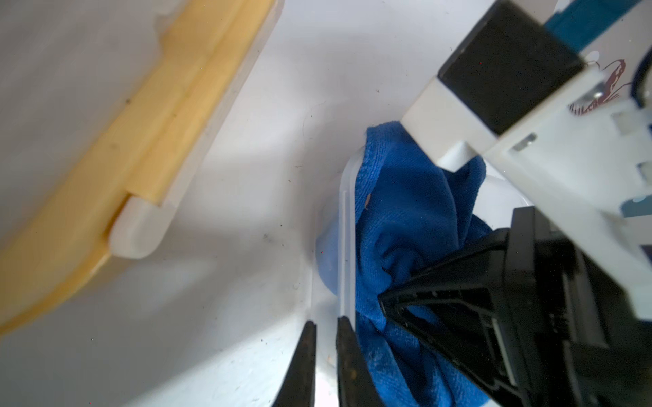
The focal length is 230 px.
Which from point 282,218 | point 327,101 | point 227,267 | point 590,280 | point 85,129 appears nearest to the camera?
point 85,129

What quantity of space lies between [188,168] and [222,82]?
0.099 ft

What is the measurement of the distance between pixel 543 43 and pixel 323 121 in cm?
13.5

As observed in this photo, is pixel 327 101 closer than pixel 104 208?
No

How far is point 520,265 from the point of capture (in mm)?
84

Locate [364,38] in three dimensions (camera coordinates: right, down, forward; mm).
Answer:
(40, -152, 231)

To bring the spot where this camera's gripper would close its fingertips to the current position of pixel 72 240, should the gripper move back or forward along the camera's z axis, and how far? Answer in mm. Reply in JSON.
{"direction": "back", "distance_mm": 45}

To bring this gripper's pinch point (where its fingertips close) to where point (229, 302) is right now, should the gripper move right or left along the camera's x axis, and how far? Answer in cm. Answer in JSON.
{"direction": "left", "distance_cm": 5.4}

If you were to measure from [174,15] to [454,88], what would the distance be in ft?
0.295

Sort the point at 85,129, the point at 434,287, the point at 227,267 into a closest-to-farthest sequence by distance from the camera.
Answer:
the point at 85,129 → the point at 434,287 → the point at 227,267

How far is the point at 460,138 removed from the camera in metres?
0.083

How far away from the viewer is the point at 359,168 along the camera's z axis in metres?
0.118

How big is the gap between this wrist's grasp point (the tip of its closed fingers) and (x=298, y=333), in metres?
0.055

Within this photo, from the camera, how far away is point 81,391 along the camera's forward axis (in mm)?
97

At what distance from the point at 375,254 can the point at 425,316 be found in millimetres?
47

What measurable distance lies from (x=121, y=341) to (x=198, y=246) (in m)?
0.049

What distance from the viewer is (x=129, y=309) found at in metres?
0.109

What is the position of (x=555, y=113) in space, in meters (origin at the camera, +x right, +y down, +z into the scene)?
(0.067, -0.023, 0.066)

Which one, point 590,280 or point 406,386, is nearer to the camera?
point 590,280

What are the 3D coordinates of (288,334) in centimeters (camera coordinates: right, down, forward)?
(-2.2, 7.7, 13.8)

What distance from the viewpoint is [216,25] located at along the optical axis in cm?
7.4

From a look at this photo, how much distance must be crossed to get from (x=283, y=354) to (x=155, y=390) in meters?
0.062

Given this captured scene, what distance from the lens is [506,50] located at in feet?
0.228

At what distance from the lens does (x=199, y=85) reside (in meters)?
0.072

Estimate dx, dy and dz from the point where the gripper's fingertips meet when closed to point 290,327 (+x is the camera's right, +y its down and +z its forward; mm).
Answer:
(-21, 23, 44)

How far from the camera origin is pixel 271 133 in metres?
0.161

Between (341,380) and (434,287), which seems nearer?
(341,380)
